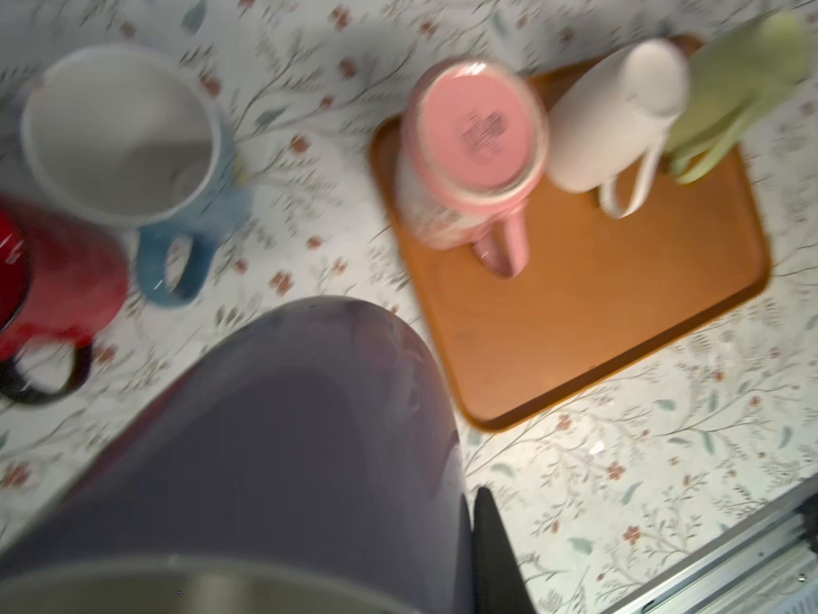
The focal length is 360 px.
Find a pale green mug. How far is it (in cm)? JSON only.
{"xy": [752, 66], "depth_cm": 27.3}
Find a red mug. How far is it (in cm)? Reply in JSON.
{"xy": [37, 272], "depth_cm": 18.2}
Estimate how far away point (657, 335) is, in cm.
36.2
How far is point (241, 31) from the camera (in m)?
0.28
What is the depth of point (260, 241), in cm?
28.2
